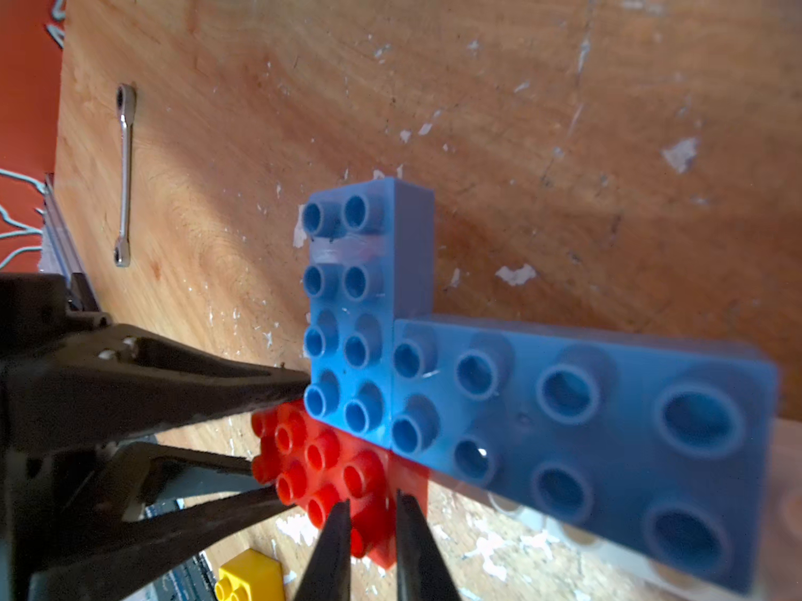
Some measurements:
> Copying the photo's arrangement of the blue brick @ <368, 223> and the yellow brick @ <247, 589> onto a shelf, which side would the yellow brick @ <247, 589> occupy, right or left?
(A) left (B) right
A
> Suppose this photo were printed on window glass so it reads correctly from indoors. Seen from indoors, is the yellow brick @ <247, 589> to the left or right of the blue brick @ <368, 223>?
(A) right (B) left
B
